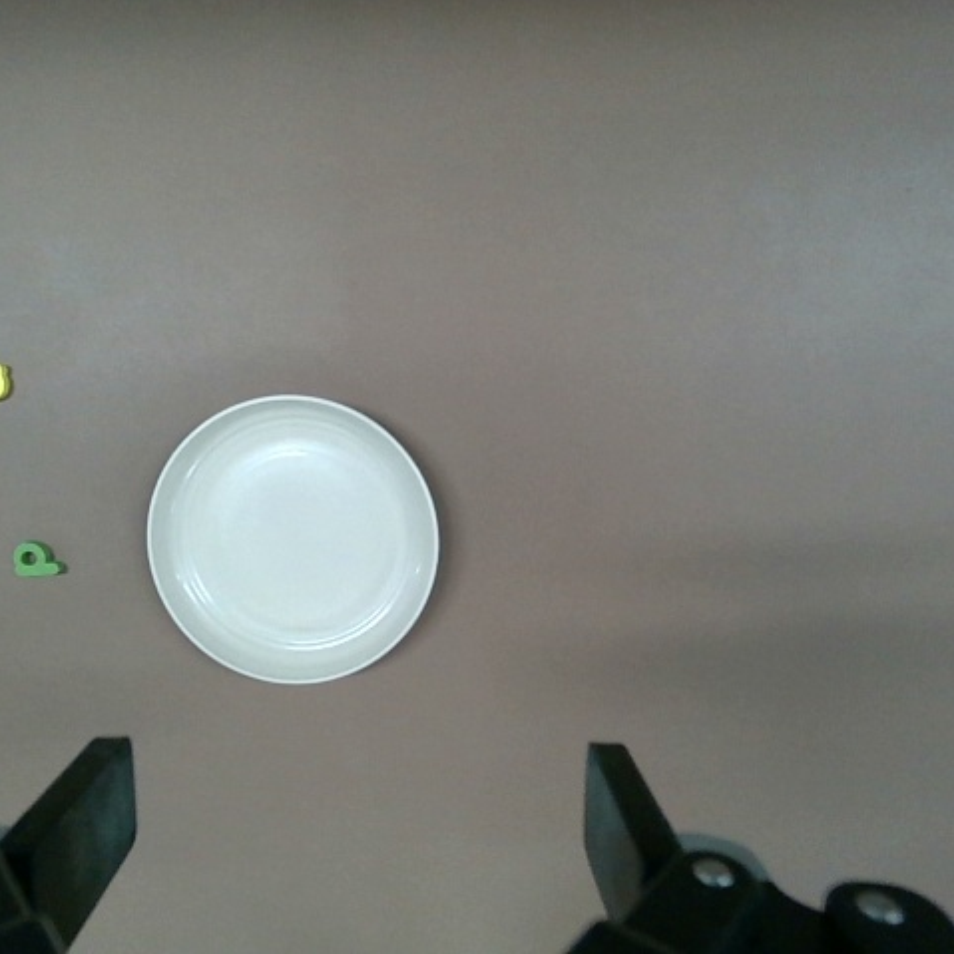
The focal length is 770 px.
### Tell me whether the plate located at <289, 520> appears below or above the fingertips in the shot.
The plate located at <289, 520> appears above the fingertips in the shot.

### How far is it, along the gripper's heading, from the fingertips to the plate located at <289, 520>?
14.8 inches in the pointing direction.

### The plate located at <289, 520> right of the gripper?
No.

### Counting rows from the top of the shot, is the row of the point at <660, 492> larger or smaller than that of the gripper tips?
The row number is smaller for the point at <660, 492>.

